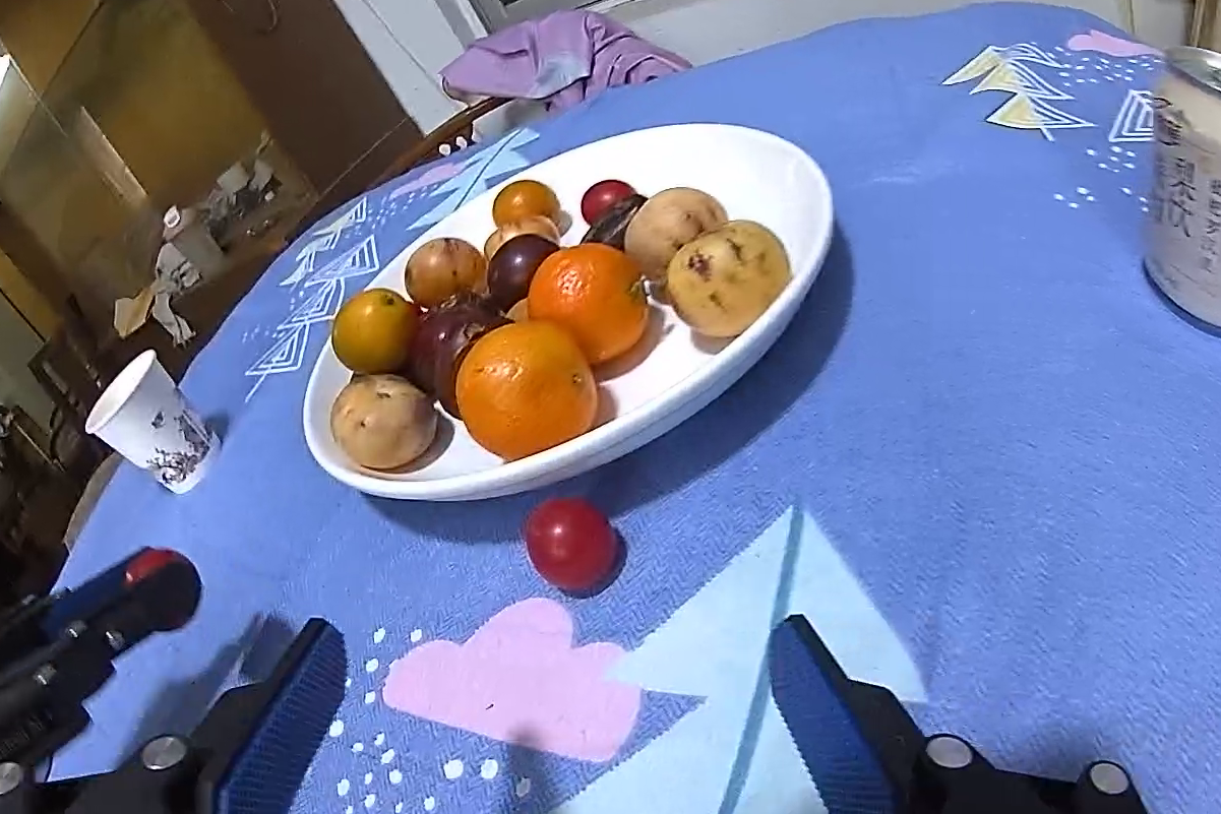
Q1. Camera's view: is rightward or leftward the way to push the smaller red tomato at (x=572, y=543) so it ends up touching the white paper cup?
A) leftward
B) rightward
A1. A

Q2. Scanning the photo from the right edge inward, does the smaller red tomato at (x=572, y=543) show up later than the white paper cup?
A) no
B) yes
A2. A

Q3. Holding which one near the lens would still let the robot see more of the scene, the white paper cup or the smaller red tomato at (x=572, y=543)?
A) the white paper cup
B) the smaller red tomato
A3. B

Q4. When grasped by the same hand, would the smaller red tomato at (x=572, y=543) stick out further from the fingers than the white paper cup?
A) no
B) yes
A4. A

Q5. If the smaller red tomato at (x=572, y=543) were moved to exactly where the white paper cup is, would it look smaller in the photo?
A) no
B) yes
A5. B

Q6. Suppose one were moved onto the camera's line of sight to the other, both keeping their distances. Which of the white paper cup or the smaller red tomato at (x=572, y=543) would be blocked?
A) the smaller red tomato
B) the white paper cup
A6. B

